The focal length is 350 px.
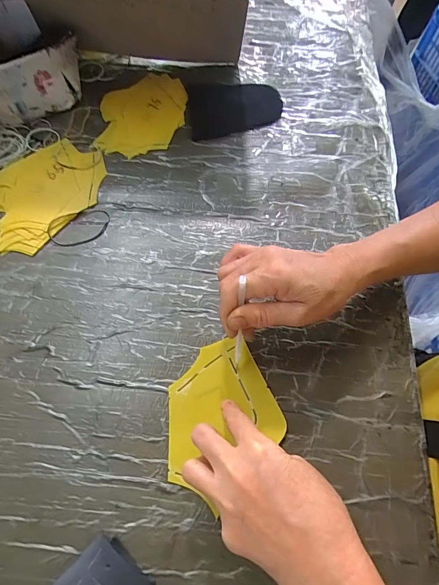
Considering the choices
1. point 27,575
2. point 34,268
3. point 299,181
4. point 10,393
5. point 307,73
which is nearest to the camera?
point 27,575

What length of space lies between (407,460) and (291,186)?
1.009ft

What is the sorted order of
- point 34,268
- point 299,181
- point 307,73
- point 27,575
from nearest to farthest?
point 27,575 < point 34,268 < point 299,181 < point 307,73

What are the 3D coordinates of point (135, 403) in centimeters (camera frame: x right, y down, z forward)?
(-7.9, 10.5, 32.6)

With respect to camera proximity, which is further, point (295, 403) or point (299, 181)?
point (299, 181)

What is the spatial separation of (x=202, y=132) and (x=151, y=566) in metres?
0.464

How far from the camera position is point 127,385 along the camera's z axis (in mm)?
333

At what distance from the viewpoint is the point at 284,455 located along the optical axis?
23.9 cm

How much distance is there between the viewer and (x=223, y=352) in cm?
34.1

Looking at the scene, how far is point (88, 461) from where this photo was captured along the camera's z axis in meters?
0.307

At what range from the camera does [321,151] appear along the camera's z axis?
43.9 centimetres

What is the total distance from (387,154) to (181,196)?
0.263m

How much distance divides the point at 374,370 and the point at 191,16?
41.5cm

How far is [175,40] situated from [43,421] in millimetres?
474

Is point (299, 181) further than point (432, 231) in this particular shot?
Yes

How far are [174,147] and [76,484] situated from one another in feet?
1.270

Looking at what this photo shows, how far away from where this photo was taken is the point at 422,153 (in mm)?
818

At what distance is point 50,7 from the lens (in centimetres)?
41.4

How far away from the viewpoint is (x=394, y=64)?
29.45 inches

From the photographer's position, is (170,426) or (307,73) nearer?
(170,426)

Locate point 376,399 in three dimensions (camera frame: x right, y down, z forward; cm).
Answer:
(14.6, 9.9, 32.2)

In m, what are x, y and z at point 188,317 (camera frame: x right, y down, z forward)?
(-0.032, 0.026, 0.361)

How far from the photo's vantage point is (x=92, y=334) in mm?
354
